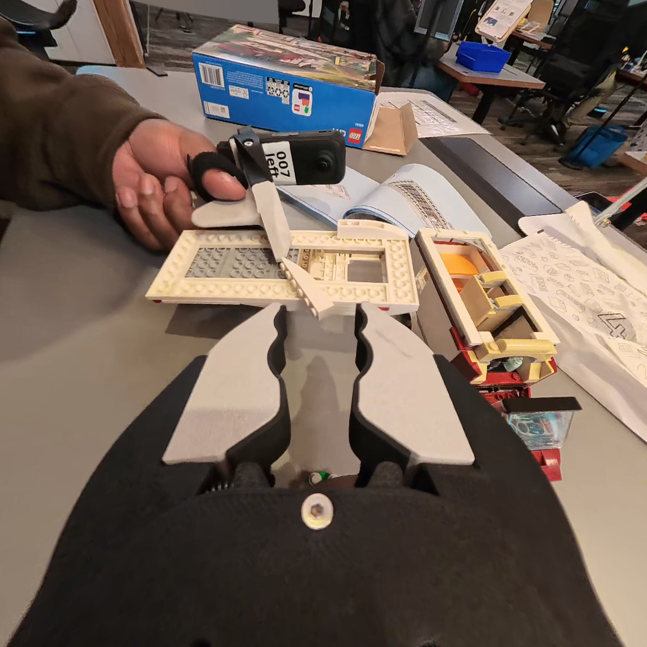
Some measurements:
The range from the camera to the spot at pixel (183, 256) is 0.183 metres.
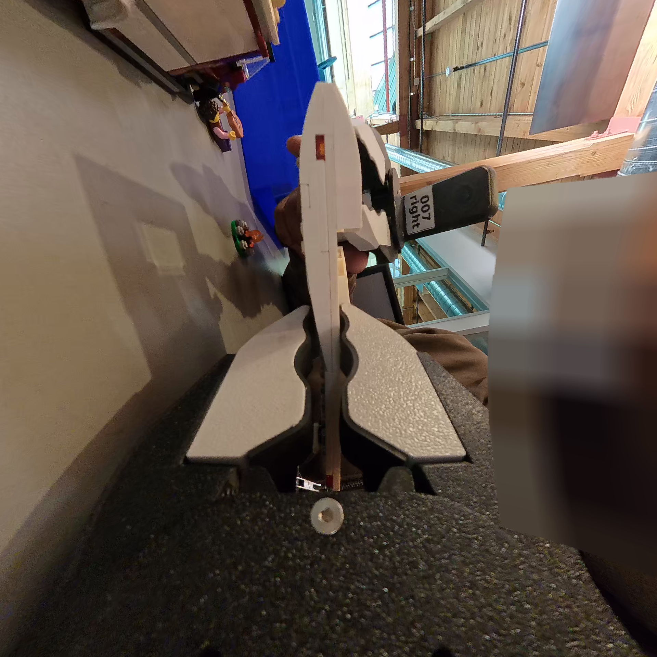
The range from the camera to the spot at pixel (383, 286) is 0.904 metres.
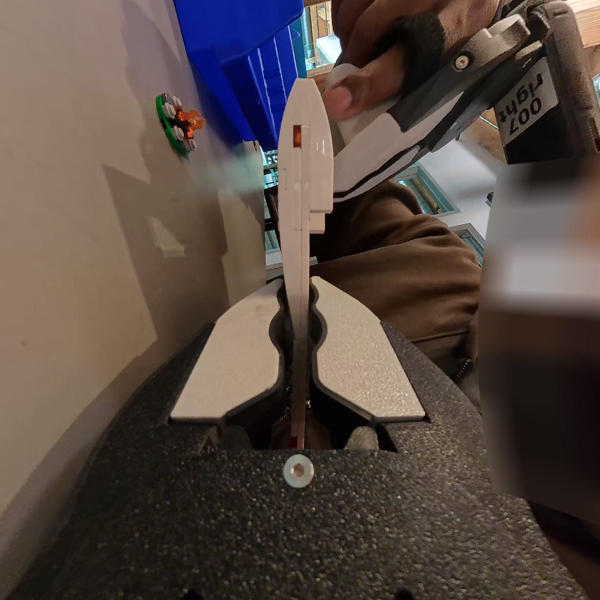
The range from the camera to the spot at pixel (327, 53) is 4.740 metres.
